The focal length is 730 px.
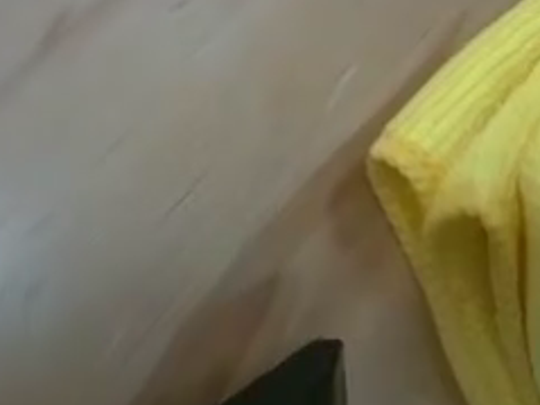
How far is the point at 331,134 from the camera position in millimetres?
105

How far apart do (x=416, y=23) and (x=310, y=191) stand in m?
0.033

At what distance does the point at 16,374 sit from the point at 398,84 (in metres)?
0.066

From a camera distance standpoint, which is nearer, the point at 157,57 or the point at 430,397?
the point at 157,57

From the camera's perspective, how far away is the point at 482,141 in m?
0.104

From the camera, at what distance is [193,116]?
0.304ft

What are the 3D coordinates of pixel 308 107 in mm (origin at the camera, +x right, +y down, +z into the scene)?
(6, -13, 102)

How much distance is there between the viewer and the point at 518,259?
0.101 m

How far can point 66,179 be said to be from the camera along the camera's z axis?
0.084m

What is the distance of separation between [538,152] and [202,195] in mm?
48

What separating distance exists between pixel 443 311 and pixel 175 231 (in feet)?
0.147

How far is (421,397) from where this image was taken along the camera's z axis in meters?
0.116

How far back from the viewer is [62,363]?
84 millimetres

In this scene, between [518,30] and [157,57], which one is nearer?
[157,57]

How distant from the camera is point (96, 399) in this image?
8.7cm

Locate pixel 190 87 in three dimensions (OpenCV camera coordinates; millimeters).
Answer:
(-9, -14, 92)

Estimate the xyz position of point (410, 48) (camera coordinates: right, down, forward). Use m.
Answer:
(0.022, -0.024, 0.113)

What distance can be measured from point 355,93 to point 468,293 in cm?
3.4

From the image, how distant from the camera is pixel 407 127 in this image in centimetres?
10.6

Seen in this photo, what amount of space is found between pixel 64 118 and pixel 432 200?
0.050 m
